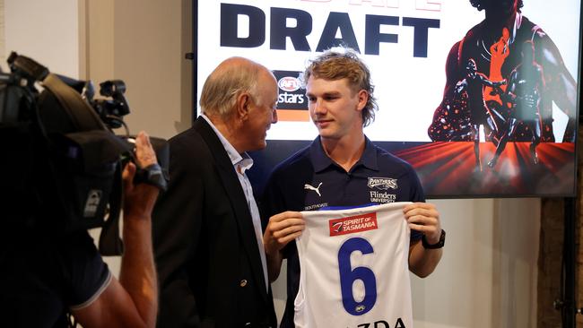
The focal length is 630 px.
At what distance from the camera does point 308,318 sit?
90.8 inches

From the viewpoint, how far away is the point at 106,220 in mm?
1155

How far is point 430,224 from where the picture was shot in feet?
7.69

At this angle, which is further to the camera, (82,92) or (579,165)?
(579,165)

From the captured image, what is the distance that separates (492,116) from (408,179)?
982mm

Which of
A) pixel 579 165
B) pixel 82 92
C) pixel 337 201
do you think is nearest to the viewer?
pixel 82 92

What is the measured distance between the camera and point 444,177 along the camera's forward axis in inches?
126

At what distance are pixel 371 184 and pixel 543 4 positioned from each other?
1627 millimetres

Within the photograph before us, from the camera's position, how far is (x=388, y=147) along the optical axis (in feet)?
10.2

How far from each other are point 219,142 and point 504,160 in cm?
185

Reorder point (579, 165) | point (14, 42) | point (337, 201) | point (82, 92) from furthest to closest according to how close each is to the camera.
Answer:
1. point (579, 165)
2. point (14, 42)
3. point (337, 201)
4. point (82, 92)

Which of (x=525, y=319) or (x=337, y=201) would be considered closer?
(x=337, y=201)

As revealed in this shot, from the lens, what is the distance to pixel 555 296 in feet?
12.4

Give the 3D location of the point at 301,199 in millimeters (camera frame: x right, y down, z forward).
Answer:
(40, 138, 2439)

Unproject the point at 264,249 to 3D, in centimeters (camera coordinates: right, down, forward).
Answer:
(-10, 30, 221)

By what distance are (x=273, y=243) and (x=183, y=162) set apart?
1.76 feet

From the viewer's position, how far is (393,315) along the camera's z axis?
93.4 inches

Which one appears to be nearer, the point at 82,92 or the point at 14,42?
the point at 82,92

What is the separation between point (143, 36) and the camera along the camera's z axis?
9.68 ft

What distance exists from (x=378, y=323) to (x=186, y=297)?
0.84 meters

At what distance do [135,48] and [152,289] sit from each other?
191 centimetres

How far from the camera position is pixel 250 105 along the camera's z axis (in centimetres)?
210

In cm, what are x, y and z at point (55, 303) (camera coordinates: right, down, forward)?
(-39, 23, 103)
